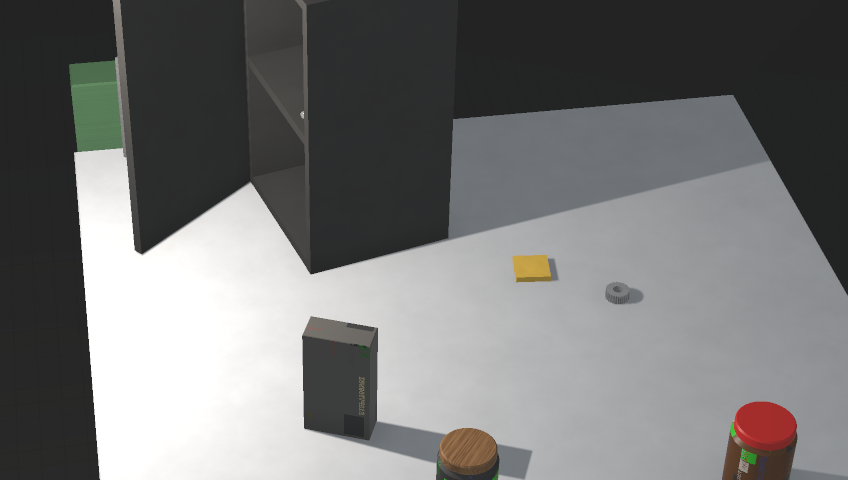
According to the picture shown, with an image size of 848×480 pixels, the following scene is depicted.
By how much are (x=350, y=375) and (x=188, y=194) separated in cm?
51.4

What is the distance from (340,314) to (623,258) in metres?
0.429

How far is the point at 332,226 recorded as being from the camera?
104.91 inches

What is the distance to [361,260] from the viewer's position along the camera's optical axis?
8.945ft

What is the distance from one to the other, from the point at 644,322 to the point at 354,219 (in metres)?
0.432

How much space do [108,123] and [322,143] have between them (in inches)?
45.01

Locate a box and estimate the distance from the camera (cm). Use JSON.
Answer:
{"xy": [340, 377], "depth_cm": 238.0}

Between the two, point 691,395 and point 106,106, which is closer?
point 691,395

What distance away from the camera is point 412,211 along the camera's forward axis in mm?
2714

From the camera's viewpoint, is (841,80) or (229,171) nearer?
(229,171)

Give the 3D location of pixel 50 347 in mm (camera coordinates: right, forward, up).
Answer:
(-762, 3863, -219)

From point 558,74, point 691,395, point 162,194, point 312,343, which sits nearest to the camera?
point 312,343

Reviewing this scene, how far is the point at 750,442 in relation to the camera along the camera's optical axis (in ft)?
7.553

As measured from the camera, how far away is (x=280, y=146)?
9.335 ft

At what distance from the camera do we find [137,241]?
271.3 centimetres

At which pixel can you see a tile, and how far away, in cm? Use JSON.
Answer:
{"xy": [531, 268], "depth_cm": 271.0}

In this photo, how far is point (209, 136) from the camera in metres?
2.740

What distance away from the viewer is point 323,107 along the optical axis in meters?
2.535

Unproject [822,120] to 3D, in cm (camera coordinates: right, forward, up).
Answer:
(96.5, 458.5, 28.9)
